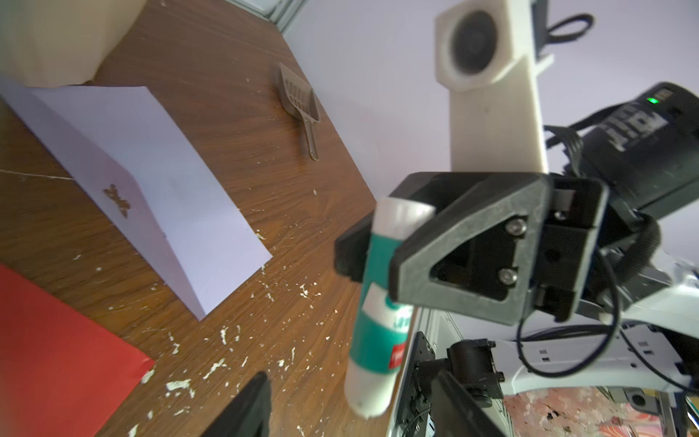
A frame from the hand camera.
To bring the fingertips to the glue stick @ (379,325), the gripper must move 1.1 cm right, 1.7 cm up and 0.8 cm forward.
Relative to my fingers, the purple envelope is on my left.
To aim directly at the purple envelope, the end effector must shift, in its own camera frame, up.
